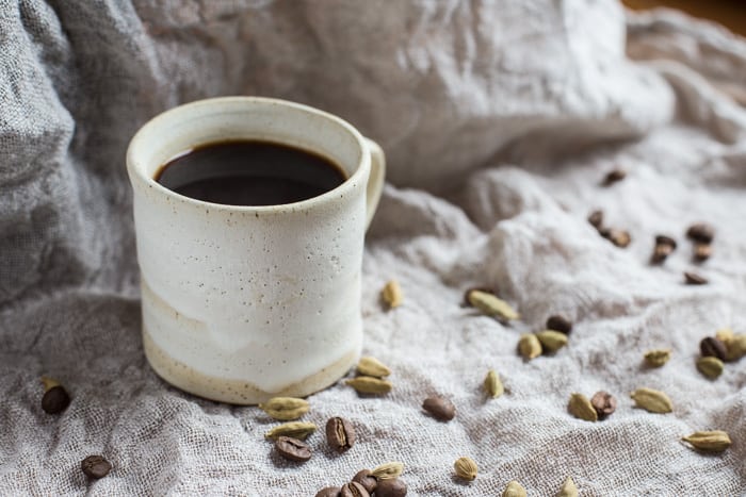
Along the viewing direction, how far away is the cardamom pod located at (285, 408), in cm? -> ~51 cm
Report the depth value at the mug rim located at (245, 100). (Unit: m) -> ~0.53 m
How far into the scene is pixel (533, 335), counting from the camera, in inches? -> ~22 in
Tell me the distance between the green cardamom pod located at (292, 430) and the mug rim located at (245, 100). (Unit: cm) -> ~12 cm
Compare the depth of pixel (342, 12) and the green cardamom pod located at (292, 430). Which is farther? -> pixel (342, 12)
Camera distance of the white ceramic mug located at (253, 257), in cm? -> ~48 cm
